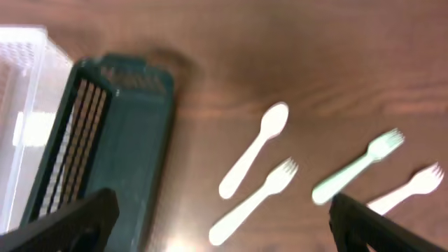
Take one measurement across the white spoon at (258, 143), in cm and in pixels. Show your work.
Physical size ≈ 17.0 cm
Edge pixels: (224, 198), (285, 103)
Size in the image = √((285 − 224)² + (198 − 103)²) = 113 px
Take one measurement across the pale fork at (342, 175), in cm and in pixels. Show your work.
Physical size ≈ 17.3 cm
Edge pixels: (312, 199), (400, 132)
Size in the image = √((400 − 312)² + (199 − 132)²) = 111 px
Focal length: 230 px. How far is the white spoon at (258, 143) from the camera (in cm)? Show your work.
Depth = focal length × physical size / size in the image = 230 × 17.0 / 113 = 34.6 cm
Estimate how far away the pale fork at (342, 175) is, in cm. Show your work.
Depth = focal length × physical size / size in the image = 230 × 17.3 / 111 = 35.8 cm
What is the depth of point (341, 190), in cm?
33.2
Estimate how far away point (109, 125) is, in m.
0.348
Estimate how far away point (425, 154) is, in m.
0.341
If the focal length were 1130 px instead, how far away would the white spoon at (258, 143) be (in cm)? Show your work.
Depth = focal length × physical size / size in the image = 1130 × 17.0 / 113 = 170.0 cm
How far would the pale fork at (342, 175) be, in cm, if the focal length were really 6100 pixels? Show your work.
Depth = focal length × physical size / size in the image = 6100 × 17.3 / 111 = 950.7 cm
